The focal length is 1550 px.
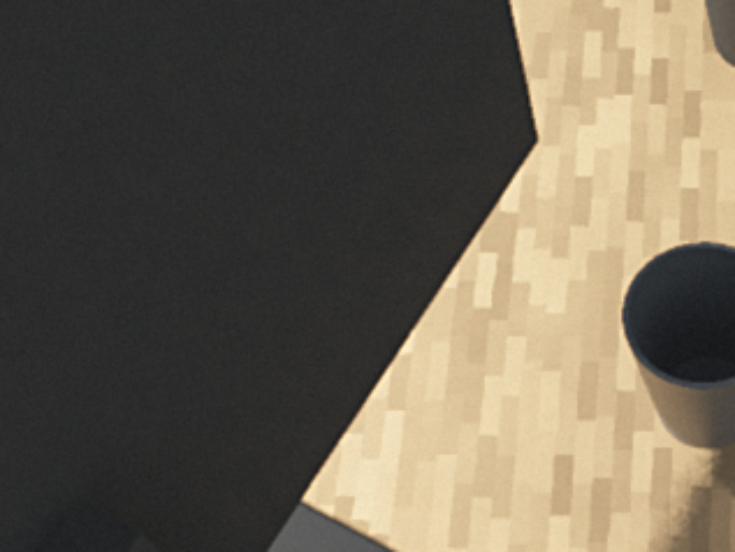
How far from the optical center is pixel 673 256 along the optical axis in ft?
2.420

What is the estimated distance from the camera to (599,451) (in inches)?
31.79

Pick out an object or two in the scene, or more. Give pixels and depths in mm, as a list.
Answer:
- cup [703,337]: 800 mm

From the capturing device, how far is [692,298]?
76.9 centimetres

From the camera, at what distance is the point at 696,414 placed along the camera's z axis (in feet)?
2.420

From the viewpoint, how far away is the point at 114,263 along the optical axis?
0.502 meters
